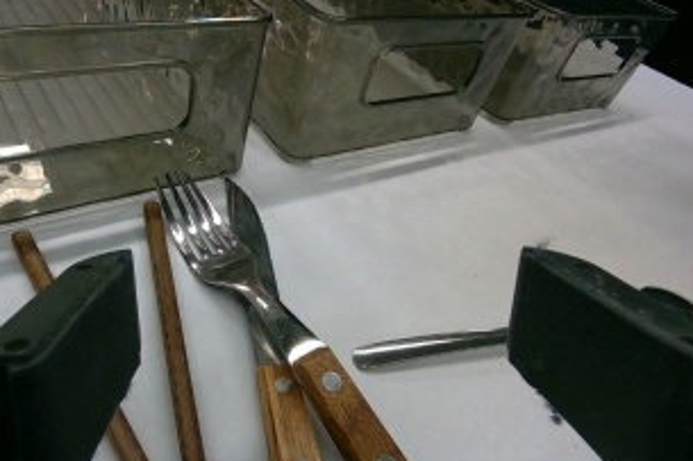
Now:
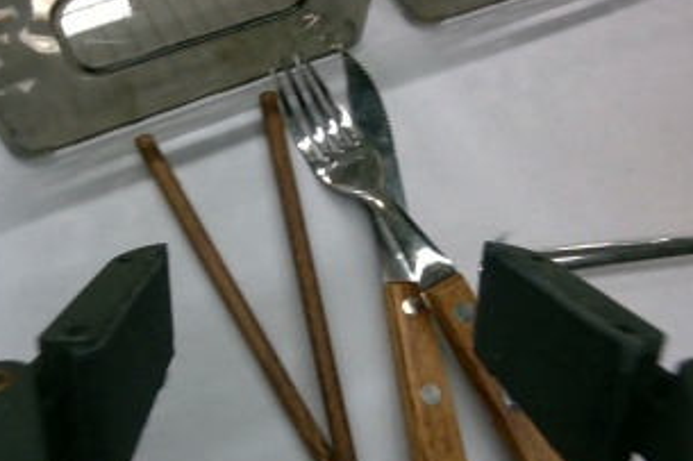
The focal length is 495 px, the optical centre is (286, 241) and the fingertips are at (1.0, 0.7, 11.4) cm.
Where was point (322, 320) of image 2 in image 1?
[191, 405]
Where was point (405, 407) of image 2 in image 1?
out of view
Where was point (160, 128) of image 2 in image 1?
[41, 229]
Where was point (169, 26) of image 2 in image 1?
[53, 129]
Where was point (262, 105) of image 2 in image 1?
[145, 213]
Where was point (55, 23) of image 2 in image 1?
out of view
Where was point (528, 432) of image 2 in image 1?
out of view
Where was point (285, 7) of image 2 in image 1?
[166, 129]
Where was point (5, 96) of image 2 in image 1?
out of view
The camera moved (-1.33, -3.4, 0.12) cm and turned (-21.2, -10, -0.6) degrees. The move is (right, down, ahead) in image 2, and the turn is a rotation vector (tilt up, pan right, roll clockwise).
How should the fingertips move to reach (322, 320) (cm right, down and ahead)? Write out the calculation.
Same point in image 1: (191, 405)
Lens distortion: small
With the camera's turn undone = (191, 405) rotated by (21.2, 10, 0.6) degrees = (281, 214)
Disparity in y = 214 − 320 = -106 px
Pixels from centre = 214 − 241 = -27 px
Depth = (focal length × move down − pixels from centre × move ahead) ÷ disparity = (495 × (-3.4) − (-27) × 0.12) ÷ (-106) = (-1683 − (-3.24)) ÷ (-106) = -1679.76 ÷ (-106) = 15.8 cm
Right of the camera = (x − centre x) × depth ÷ focal length = (322 − 286) × 15.8 ÷ 495 = 1.1 cm
Down from the camera = (y − centre y) × depth ÷ focal length = (320 − 241) × 15.8 ÷ 495 = 2.5 cm
From the fingertips = (right, down, depth) − fingertips = (1.1, 2.5, 15.8) − (1.0, 0.7, 11.4) = (0.1, 1.8, 4.4) cm
Would the fingertips close on that exact spot? no
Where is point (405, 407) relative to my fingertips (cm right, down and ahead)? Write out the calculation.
Same point in image 1: out of view, so can't triangulate
Depth ≈ 14.4 cm
Right of the camera = (x − centre x) × depth ÷ focal length = (405 − 286) × 14.4 ÷ 495 = 3.5 cm
Down from the camera = (y − centre y) × depth ÷ focal length = (407 − 241) × 14.4 ÷ 495 = 4.8 cm
From the fingertips = (right, down, depth) − fingertips = (3.5, 4.8, 14.4) − (1.0, 0.7, 11.4) = (2.5, 4.1, 3.0) cm
Would the fingertips close on that exact spot? no
